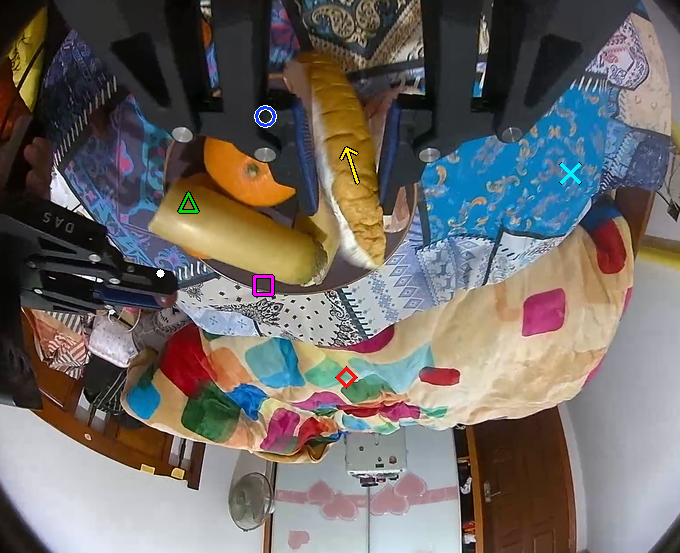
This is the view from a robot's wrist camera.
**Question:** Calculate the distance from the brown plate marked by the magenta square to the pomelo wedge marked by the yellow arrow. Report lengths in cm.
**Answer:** 18.7 centimetres

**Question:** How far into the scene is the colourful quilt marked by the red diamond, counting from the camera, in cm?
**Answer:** 52.2 centimetres

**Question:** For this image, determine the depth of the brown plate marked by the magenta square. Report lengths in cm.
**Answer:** 26.3 centimetres

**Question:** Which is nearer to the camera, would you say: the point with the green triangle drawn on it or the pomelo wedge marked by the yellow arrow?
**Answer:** the pomelo wedge marked by the yellow arrow

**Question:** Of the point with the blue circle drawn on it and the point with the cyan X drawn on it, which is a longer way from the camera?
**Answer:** the point with the cyan X drawn on it

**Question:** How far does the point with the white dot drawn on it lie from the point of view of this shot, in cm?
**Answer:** 15.6 centimetres

